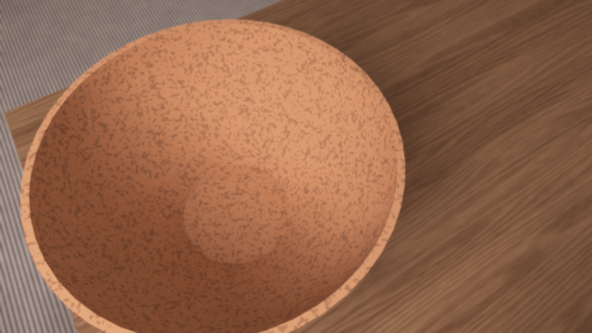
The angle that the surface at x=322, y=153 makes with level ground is 51 degrees.
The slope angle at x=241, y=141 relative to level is 45 degrees.
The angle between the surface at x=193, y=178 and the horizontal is 42 degrees.
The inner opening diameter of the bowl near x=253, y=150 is 233 mm.
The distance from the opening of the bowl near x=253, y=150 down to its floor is 107 mm.
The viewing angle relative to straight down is 29 degrees.
